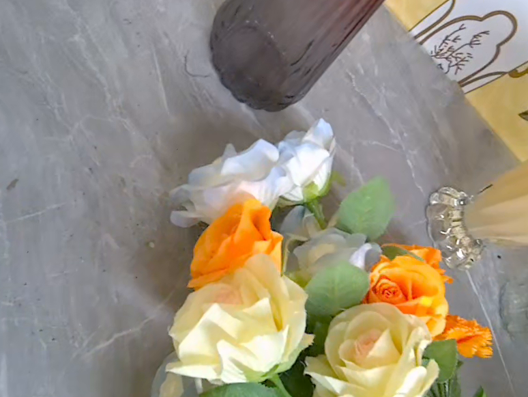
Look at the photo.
Suppose a detector swapped the horizontal pixel positions of the orange fabric rose at [472, 336] and the soft cream bloom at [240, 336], with x growing rightward. Would the x-value it gives the soft cream bloom be too large or too small? Answer: too large
A pointer held at the soft cream bloom should indicate the orange fabric rose at [472, 336]. Which way in the image does it aim horizontally, left or right? Answer: right
